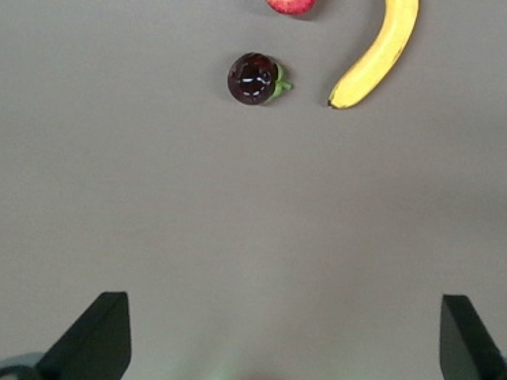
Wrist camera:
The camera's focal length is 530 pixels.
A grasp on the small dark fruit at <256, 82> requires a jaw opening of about 6.5 cm.
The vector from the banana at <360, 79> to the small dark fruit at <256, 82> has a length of 11.9 cm.
